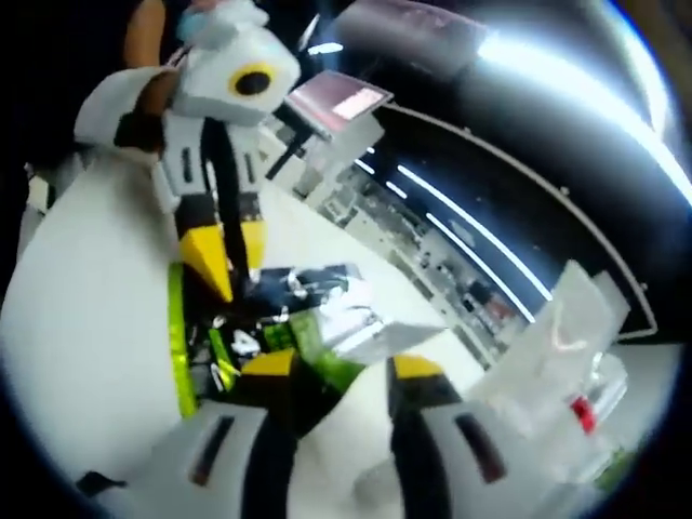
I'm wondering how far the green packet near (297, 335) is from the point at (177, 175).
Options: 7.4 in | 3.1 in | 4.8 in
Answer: 4.8 in
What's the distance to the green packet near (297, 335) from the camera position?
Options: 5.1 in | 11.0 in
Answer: 5.1 in
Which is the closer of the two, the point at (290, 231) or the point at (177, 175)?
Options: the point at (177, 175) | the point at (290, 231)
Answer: the point at (177, 175)
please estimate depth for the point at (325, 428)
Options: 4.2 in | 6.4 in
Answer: 4.2 in
